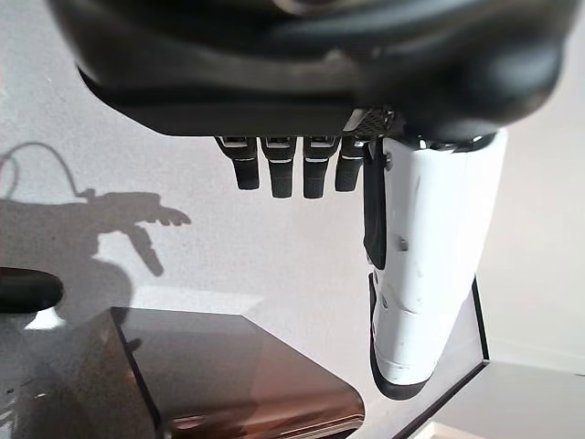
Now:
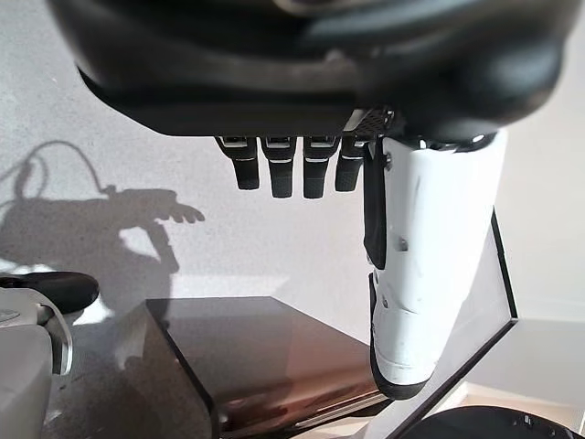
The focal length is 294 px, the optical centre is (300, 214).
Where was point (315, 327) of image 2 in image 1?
[283, 350]
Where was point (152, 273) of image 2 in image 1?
[122, 279]
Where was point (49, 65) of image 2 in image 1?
[47, 65]
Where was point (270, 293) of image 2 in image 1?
[242, 312]
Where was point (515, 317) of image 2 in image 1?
[486, 359]
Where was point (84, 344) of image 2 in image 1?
[39, 347]
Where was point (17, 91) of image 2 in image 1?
[10, 86]
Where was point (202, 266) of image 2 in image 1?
[175, 278]
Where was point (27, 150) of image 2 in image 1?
[11, 145]
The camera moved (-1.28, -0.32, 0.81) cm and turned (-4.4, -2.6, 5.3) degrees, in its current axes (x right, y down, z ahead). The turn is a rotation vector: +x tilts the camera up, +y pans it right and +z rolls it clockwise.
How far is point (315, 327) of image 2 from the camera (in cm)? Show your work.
Match in image 1: (283, 350)
Lens distortion: small
Corrected for the turn = (283, 350) rotated by (4.4, 2.6, -5.3) degrees = (308, 324)
Shift in x = 308 - 315 = -7 px, too small to triangulate
Depth by eye ≈ 49.7 cm
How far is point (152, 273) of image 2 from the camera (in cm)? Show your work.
Match in image 1: (122, 279)
Lens distortion: small
Corrected for the turn = (122, 279) rotated by (4.4, 2.6, -5.3) degrees = (148, 269)
Shift in x = 148 - 152 = -4 px, too small to triangulate
Depth by eye ≈ 55.8 cm
